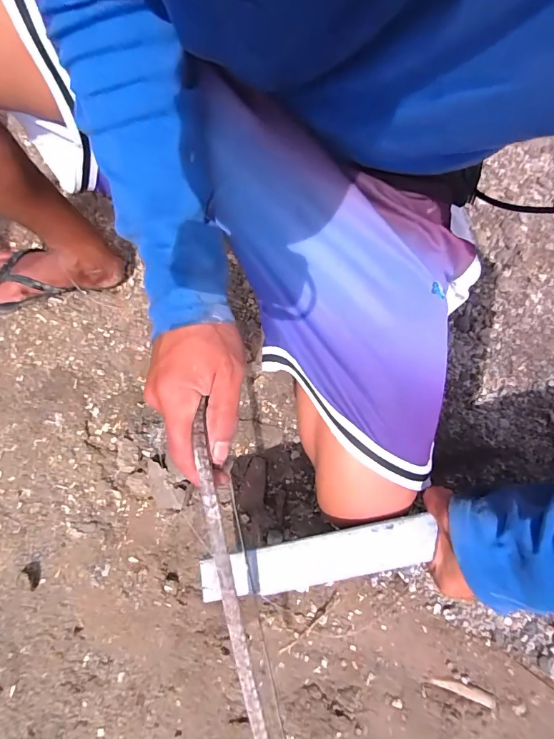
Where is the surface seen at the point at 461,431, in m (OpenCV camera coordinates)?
(0.265, 0.089, 0.596)

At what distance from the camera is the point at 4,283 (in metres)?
0.687

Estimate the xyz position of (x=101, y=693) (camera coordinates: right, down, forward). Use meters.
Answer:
(-0.219, 0.403, 0.499)

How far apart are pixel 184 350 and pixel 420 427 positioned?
0.820 feet

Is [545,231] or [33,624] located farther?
[545,231]

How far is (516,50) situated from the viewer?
0.684ft

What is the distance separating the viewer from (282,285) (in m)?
0.386

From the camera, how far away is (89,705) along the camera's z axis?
1.617 feet

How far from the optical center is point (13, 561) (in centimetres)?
55.0

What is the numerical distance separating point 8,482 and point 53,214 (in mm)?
388

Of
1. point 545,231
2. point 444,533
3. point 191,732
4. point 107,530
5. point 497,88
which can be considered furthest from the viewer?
point 545,231

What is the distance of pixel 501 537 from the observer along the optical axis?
0.328 meters

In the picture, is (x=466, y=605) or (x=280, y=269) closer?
(x=280, y=269)

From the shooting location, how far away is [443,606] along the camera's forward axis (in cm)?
52.2

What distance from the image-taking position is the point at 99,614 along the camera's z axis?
1.753ft

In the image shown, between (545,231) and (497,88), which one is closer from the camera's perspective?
(497,88)

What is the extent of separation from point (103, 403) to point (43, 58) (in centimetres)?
44.6

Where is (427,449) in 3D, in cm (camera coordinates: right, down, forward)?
(15.4, 8.2, 42.3)

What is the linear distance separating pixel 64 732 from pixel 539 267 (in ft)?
3.183

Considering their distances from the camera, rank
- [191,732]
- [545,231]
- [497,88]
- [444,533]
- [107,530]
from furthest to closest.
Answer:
1. [545,231]
2. [107,530]
3. [191,732]
4. [444,533]
5. [497,88]

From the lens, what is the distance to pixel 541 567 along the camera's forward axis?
0.990ft

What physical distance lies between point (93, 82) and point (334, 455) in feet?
1.207

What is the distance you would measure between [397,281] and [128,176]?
25.1 cm
